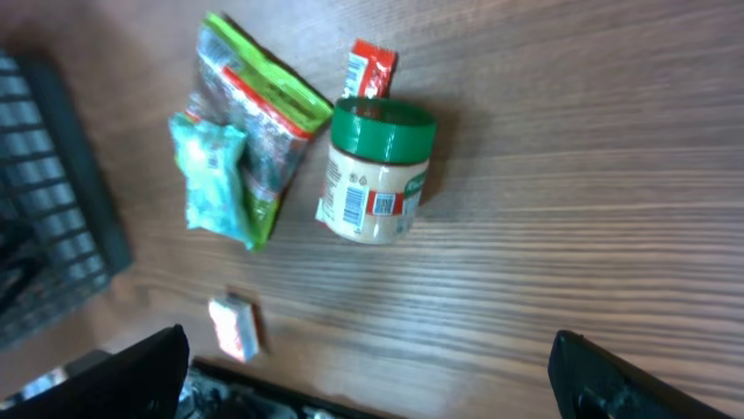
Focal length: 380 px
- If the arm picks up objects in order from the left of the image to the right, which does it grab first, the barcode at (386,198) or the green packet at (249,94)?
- The green packet.
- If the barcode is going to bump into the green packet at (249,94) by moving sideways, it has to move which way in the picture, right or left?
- Left.
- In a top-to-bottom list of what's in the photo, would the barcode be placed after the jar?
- Yes.
